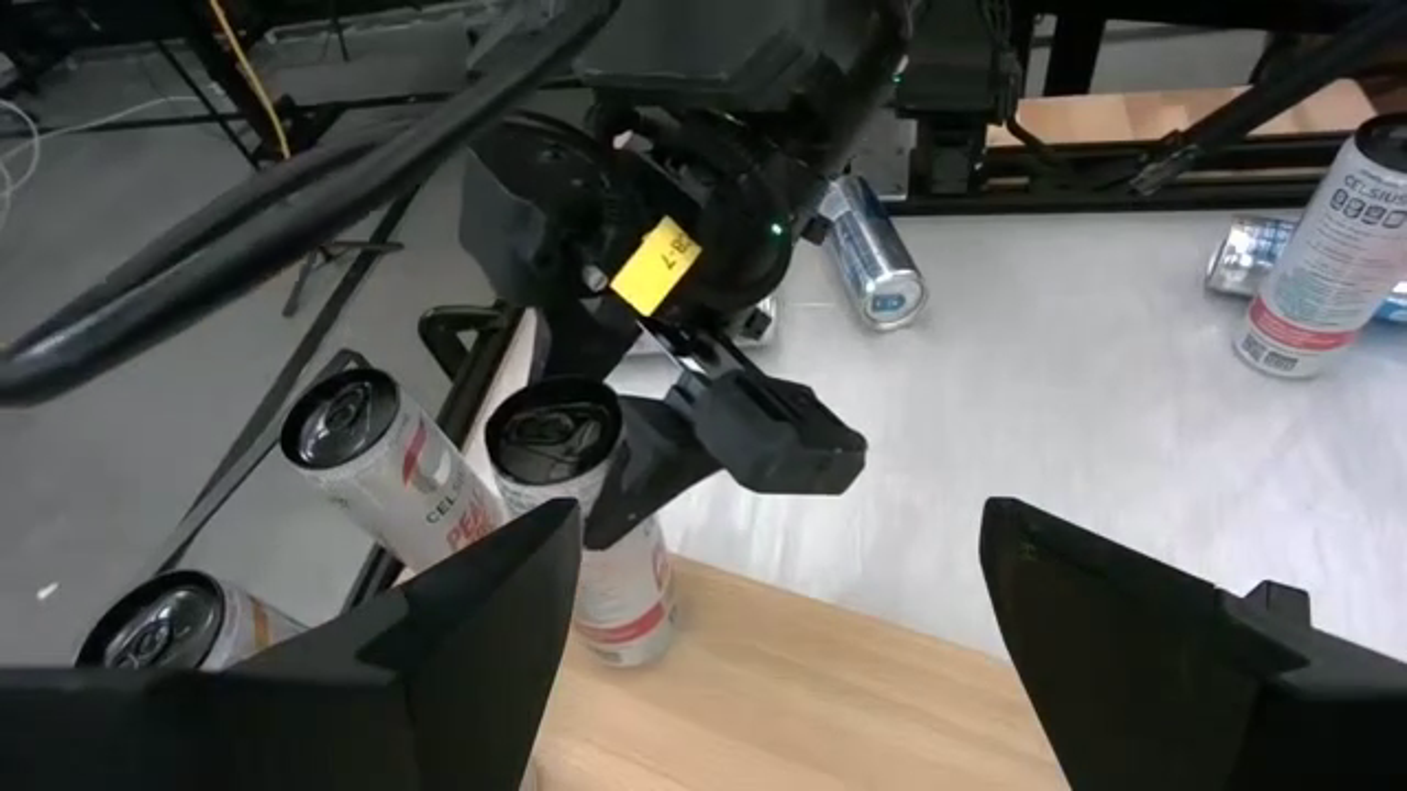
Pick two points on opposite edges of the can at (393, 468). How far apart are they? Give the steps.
True size ~ 5.3 cm
Edges: (348, 513), (437, 425)
Size in pixels = sqrt((437 - 348)**2 + (513 - 425)**2) = 125 px
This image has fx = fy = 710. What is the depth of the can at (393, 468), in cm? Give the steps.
Distance from the camera = focal length * true size / size in pixels = 710 * 5.3 / 125 = 30.1 cm
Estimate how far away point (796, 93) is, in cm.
19.5
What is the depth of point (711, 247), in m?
0.22
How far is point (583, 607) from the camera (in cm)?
31.9
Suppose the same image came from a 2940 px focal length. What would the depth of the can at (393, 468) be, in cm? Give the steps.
Distance from the camera = focal length * true size / size in pixels = 2940 * 5.3 / 125 = 124.7 cm
